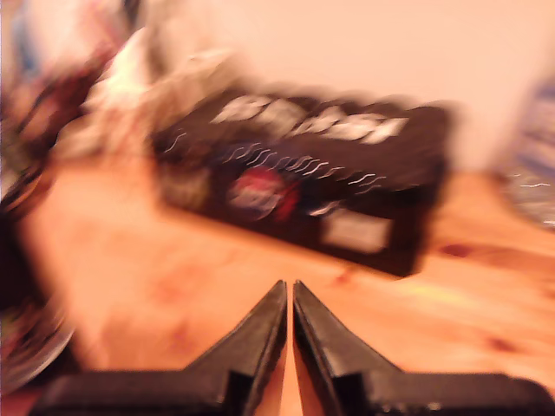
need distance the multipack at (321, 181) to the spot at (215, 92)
approx. 36.3 cm
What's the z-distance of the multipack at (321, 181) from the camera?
approx. 43.0 cm
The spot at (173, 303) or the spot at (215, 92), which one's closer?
the spot at (173, 303)
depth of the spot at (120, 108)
approx. 65.4 cm
